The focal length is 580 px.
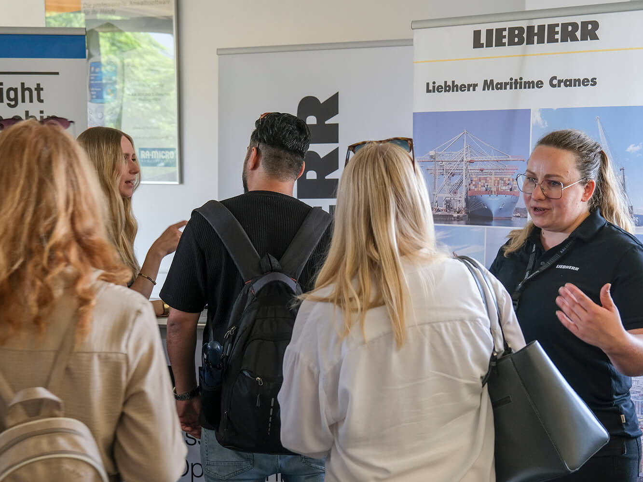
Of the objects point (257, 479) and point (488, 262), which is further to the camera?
point (488, 262)

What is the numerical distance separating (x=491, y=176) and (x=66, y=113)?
2195 millimetres

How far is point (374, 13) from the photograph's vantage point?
399 centimetres

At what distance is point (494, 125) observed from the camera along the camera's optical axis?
2.56 metres

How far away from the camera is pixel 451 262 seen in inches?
48.1

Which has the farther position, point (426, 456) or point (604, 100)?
point (604, 100)

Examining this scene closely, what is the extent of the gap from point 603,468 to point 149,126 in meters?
3.84

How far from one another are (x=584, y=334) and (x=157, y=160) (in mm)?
3652

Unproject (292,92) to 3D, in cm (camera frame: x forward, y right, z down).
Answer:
(383, -19, -98)

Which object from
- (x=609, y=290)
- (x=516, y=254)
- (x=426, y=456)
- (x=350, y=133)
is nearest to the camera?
(x=426, y=456)

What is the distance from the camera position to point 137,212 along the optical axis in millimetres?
4589

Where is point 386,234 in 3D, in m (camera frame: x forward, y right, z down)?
(1.19, 0.13, -0.01)

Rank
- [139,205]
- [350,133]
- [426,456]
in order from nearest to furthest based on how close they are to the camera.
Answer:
[426,456] < [350,133] < [139,205]

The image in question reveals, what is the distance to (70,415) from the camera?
1011mm

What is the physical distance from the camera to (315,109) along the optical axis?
12.5 ft

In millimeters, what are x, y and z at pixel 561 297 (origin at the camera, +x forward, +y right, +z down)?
(1545, 648, 152)

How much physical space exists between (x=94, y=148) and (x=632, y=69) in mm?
2217

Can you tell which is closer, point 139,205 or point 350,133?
point 350,133

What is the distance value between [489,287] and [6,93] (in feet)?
9.37

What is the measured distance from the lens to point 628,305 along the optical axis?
1611 mm

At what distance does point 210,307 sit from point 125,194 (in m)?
0.97

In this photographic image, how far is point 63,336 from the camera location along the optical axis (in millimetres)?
991

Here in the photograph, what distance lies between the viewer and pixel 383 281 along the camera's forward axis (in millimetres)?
1168
